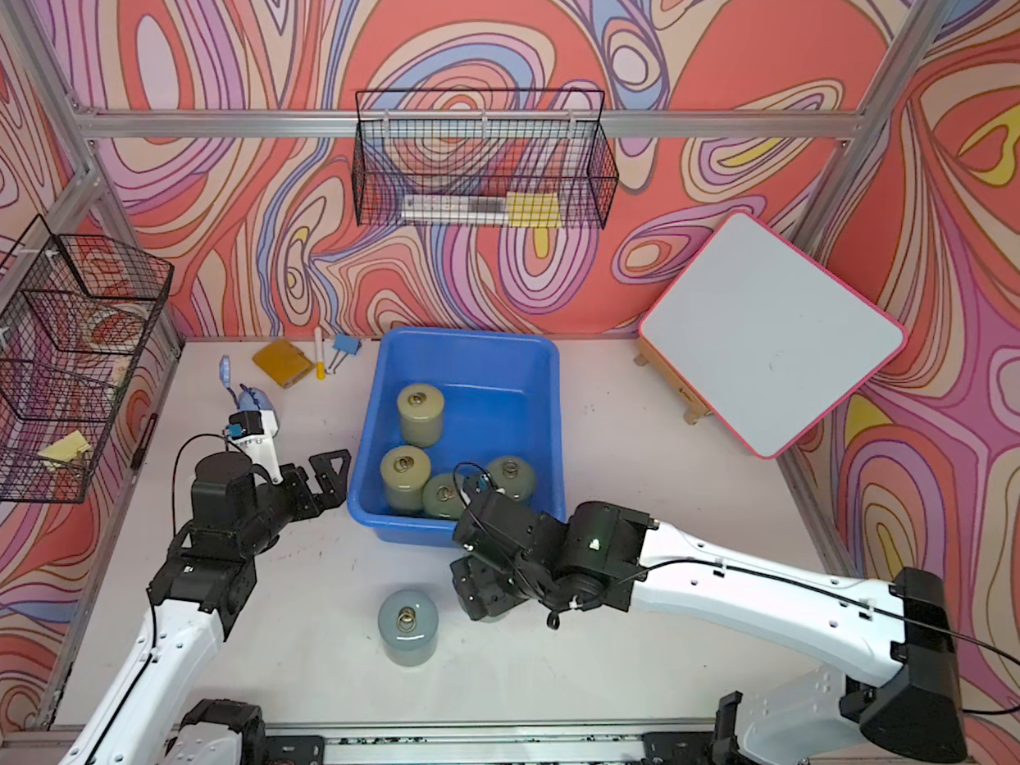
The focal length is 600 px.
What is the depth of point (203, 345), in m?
1.246
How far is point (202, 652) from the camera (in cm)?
53.1
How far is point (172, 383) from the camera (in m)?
1.181
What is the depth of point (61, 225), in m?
0.852
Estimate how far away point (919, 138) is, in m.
0.830
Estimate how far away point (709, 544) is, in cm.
48.3
